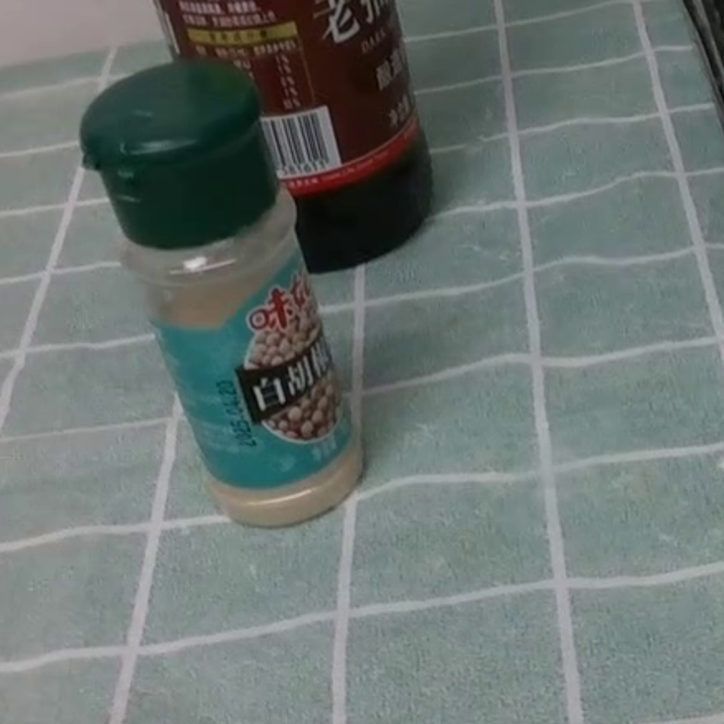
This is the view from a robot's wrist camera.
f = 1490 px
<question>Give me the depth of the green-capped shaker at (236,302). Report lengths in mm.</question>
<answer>Around 310 mm.</answer>
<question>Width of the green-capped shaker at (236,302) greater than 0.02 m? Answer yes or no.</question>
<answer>yes</answer>
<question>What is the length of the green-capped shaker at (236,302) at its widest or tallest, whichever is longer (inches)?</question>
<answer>It measures roughly 4.2 in.</answer>
